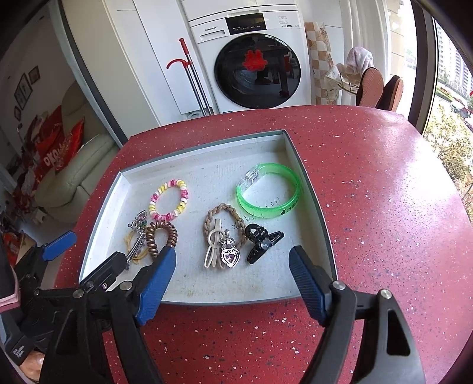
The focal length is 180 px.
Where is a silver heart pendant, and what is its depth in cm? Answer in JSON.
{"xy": [229, 255], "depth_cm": 16.9}
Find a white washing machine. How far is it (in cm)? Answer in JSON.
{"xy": [253, 53], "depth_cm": 73.1}
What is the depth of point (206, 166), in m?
0.272
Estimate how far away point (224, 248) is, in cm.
17.2
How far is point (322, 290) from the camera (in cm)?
6.5
